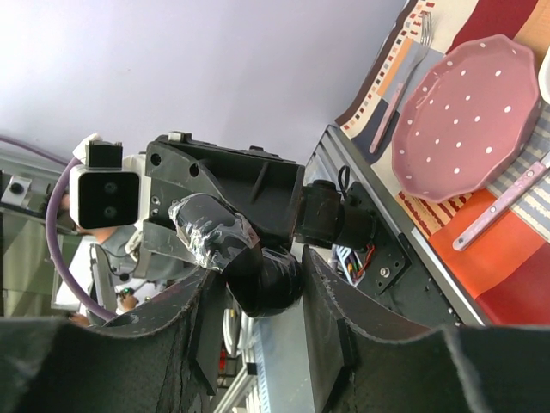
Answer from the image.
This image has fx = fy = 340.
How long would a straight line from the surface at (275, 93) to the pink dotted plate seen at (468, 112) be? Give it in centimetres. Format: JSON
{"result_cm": 38}
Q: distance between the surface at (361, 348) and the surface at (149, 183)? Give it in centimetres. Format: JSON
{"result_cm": 21}
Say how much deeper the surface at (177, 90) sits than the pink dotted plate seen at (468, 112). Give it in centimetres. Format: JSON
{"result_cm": 25}
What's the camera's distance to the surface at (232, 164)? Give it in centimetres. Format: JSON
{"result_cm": 21}
